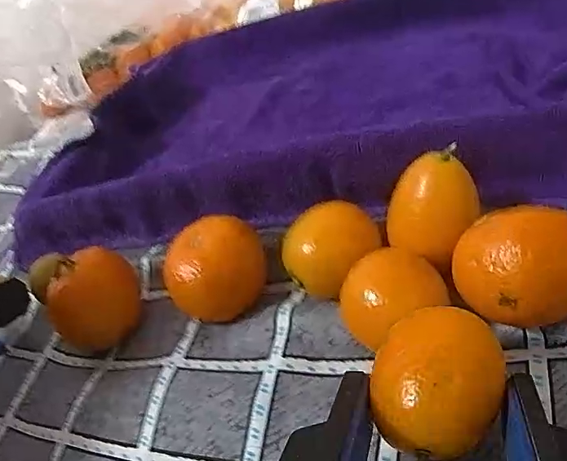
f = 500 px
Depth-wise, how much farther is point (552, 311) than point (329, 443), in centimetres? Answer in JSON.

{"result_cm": 3.4}

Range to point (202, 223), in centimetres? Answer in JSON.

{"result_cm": 19.3}

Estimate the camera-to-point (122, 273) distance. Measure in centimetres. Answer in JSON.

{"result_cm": 20.5}

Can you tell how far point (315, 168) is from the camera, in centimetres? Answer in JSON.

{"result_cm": 19.3}

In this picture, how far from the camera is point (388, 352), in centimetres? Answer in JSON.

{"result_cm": 10.8}

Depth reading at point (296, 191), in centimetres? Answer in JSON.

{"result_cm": 20.1}

